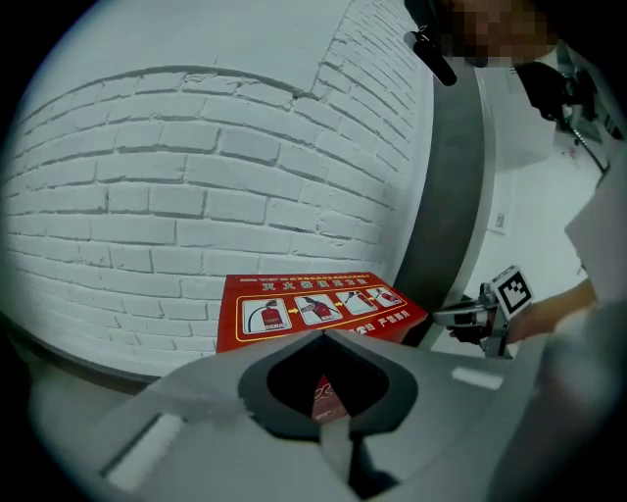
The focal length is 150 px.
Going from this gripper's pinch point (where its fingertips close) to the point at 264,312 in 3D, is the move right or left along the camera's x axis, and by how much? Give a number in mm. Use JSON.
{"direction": "left", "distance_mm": 79}

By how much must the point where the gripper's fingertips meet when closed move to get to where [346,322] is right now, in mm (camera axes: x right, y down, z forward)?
(35, 46, 90)

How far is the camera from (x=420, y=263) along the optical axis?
1.440 feet

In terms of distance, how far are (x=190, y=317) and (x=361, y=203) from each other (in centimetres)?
53.8

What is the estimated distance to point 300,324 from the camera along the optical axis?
181mm

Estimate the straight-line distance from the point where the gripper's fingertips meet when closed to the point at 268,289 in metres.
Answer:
0.156

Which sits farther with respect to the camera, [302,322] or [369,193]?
[369,193]

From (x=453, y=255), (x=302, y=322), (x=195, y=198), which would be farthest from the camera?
(x=453, y=255)

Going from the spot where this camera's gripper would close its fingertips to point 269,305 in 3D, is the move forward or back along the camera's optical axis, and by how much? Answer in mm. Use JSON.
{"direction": "forward", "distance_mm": 92}

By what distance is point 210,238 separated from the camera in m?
0.263

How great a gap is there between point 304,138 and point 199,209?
0.853ft

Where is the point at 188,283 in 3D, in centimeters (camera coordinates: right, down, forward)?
(-28.4, 6.9, 26.6)

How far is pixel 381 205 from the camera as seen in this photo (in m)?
0.421

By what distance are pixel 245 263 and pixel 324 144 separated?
32.5 centimetres

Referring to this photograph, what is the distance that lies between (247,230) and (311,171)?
7.51 inches

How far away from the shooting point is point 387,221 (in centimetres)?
45.4

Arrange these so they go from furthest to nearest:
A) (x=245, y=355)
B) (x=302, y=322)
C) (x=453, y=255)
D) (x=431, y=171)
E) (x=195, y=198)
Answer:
(x=431, y=171) → (x=453, y=255) → (x=195, y=198) → (x=302, y=322) → (x=245, y=355)

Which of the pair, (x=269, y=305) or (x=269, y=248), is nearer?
(x=269, y=305)

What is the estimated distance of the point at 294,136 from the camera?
263 millimetres

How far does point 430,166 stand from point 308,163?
0.448m

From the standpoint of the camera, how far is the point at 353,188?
14.28 inches

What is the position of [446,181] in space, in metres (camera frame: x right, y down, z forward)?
(0.422, -0.232, 0.361)

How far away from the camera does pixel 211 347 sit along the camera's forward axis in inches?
13.05

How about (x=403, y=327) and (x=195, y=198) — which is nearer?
(x=403, y=327)

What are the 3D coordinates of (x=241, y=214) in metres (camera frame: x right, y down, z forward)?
(-0.152, -0.079, 0.276)

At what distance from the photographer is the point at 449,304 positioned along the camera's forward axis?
364 millimetres

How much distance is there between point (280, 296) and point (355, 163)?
358 millimetres
